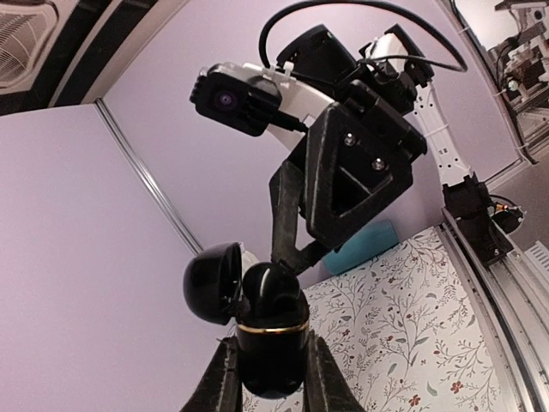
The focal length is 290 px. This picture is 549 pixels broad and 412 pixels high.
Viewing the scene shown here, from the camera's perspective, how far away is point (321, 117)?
0.502 ft

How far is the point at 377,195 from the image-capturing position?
146 millimetres

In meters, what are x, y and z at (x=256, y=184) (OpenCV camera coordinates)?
(-0.043, -0.050, 0.854)

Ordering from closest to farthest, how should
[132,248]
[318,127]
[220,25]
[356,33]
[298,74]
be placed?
[318,127] → [298,74] → [356,33] → [220,25] → [132,248]

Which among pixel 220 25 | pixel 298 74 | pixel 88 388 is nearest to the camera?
pixel 298 74

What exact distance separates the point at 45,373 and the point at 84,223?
0.41 metres

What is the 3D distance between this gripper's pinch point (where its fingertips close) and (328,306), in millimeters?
648

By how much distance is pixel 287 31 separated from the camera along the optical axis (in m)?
0.68

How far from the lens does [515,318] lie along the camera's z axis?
0.30m

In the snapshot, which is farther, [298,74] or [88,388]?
[88,388]

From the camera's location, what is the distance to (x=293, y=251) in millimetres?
143

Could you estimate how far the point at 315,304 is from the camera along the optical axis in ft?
2.44

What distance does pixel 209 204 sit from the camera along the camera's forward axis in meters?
0.92

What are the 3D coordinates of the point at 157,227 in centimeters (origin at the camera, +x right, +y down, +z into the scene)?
(-37.3, 8.5, 90.4)

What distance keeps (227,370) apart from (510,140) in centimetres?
87.1

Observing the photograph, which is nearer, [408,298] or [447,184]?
[447,184]

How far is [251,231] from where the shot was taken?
2.997 ft

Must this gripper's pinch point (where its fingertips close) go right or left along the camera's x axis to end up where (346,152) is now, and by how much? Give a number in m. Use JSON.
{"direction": "right", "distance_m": 0.041}

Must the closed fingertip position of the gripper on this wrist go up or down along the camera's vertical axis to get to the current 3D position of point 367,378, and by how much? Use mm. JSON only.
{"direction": "down", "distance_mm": 242}

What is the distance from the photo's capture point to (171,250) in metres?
0.90

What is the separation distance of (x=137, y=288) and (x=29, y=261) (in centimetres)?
30.8

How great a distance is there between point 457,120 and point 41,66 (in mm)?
2458

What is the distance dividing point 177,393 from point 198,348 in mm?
166

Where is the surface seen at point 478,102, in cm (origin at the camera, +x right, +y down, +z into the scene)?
(53.5, -25.7, 59.9)

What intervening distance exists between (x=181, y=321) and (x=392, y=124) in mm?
812

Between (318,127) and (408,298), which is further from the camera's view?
(408,298)

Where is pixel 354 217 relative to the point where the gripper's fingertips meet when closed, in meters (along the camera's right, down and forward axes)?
(0.039, -0.044, 0.041)
